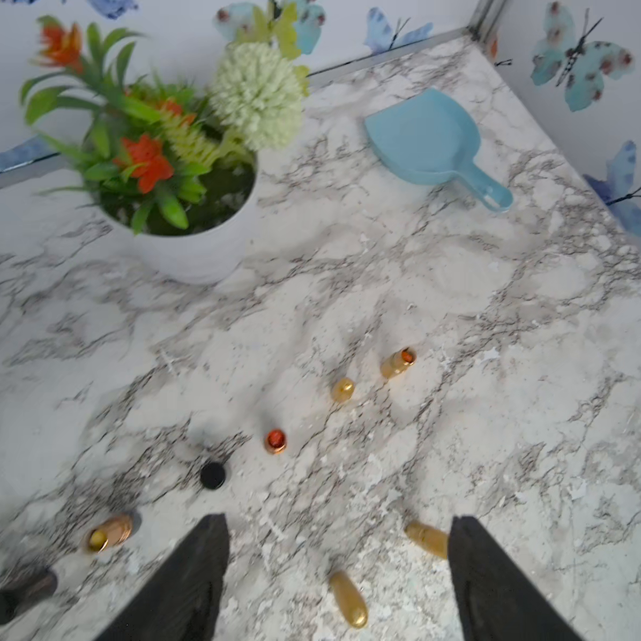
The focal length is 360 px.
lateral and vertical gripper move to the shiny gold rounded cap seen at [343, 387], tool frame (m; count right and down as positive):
(0.01, 0.11)
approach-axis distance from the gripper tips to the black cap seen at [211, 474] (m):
0.13
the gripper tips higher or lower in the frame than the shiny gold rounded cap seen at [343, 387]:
lower
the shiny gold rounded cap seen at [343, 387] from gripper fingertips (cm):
23
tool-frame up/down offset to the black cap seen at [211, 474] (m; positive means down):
0.13
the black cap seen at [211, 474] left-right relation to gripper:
left
